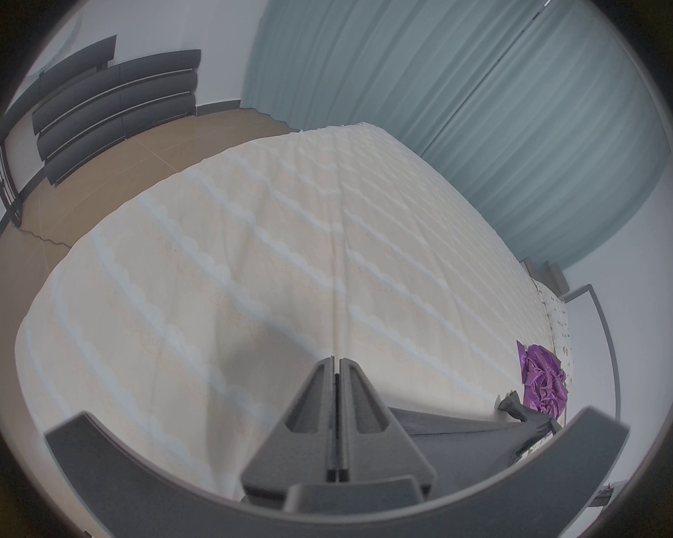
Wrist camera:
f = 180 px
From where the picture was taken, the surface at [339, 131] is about 519 mm away.
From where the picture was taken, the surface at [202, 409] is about 105 mm away.
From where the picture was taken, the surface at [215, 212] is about 196 mm away.
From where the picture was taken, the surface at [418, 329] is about 241 mm away.
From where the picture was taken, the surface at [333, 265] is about 236 mm away.
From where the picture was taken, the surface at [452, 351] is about 250 mm away.
